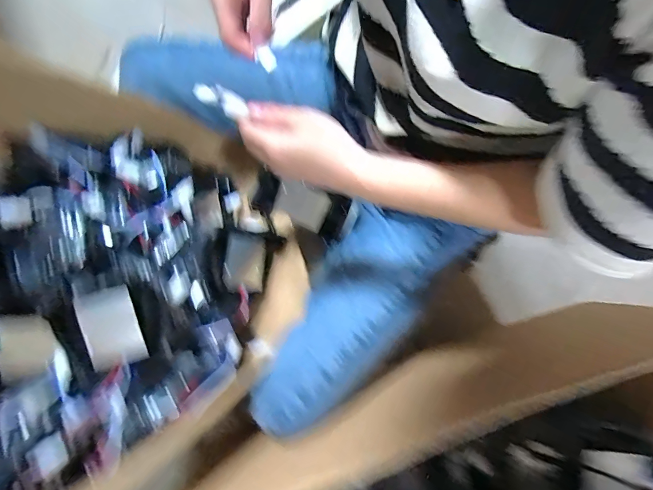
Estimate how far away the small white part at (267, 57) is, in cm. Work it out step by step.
Edges: (259, 46), (273, 71)
True size ≈ 2.4 cm
Size in the image = √((273 - 259)² + (71 - 46)²) = 29 px
Focal length ≈ 370 px
Depth = focal length · true size / size in the image = 370 · 2.4 / 29 = 30.6 cm
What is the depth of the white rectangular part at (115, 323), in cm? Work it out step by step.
Edges: (97, 290), (121, 365)
True size ≈ 9.6 cm
Size in the image = √((121 - 97)² + (365 - 290)²) = 79 px
Depth = focal length · true size / size in the image = 370 · 9.6 / 79 = 45.0 cm
